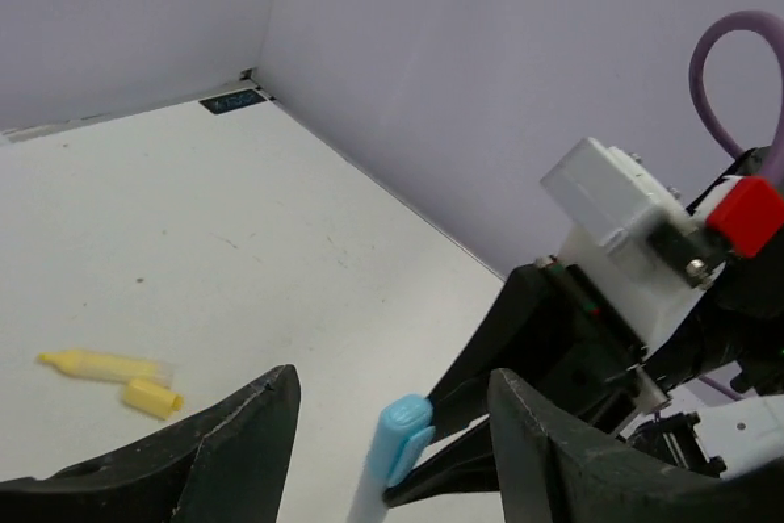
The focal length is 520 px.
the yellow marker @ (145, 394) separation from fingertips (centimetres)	35.1
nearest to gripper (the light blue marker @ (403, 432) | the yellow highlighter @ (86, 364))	light blue marker
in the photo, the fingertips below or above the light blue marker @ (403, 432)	above
